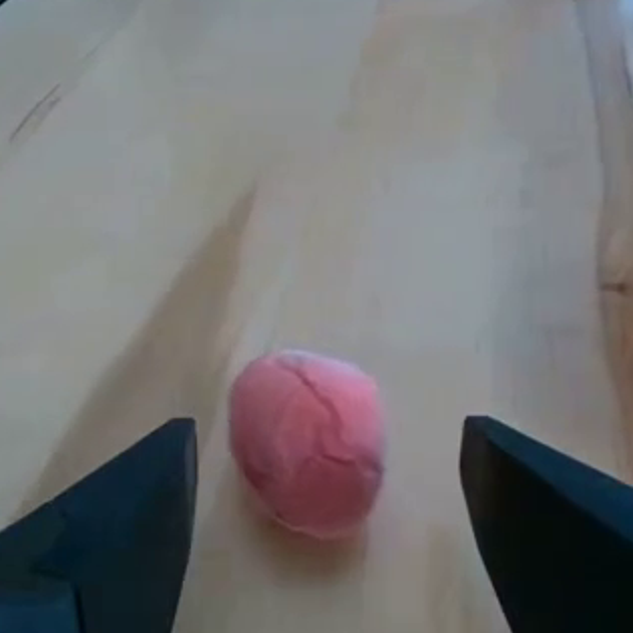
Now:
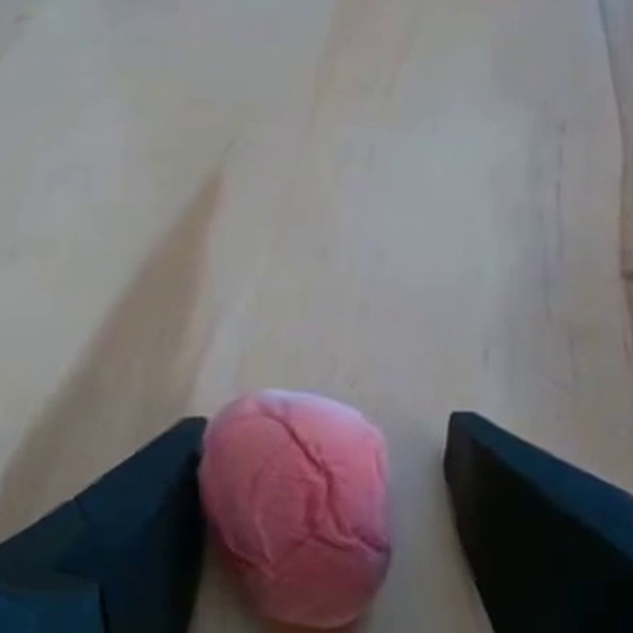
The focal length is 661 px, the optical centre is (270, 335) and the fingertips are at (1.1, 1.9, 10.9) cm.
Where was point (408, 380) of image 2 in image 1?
[412, 362]
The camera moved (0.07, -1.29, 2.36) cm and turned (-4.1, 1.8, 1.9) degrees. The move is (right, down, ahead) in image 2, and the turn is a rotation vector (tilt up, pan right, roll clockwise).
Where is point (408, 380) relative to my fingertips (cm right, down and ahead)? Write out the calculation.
In image 1: (412, 362)
Lens distortion: small
With the camera's turn undone = (412, 362) rotated by (4.1, -1.8, -1.9) degrees = (390, 310)
Parallax in y = 310 - 380 = -70 px
Pixels from centre = 310 - 335 = -25 px
Depth = (focal length * move down - pixels from centre * move ahead) / parallax = (661 * (-1.29) - (-25) * 2.36) / (-70) = (-852.69 - (-59)) / (-70) = -793.69 / (-70) = 11.3 cm
Right of the camera = (x - centre x) * depth / focal length = (408 - 270) * 11.3 / 661 = 2.4 cm
Down from the camera = (y - centre y) * depth / focal length = (380 - 335) * 11.3 / 661 = 0.8 cm
From the fingertips = (right, down, depth) - fingertips = (2.4, 0.8, 11.3) - (1.1, 1.9, 10.9) = (1.3, -1.1, 0.4) cm
Between the fingers? maybe
